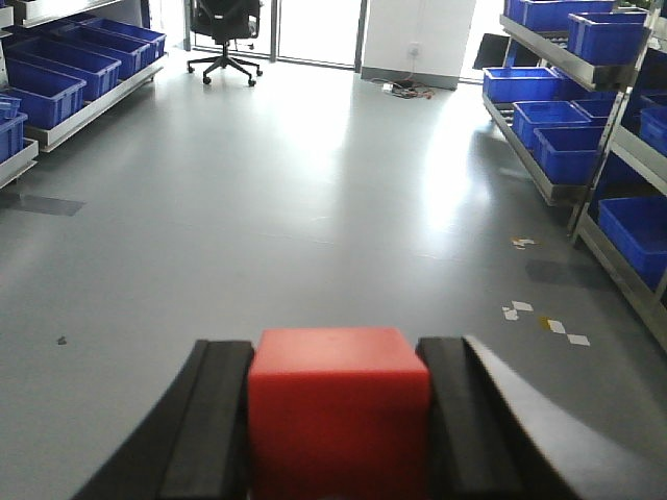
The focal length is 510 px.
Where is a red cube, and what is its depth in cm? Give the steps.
Position in the image: (339, 401)
Edge pixels: (249, 414), (426, 414)
Size in the image = 426 - 249 = 177 px
Real size ≈ 3.1 cm
Depth = focal length · real size / size in the image = 510 · 3.1 / 177 = 8.9 cm
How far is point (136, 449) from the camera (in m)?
0.08
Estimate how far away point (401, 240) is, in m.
2.24
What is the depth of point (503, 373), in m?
0.10
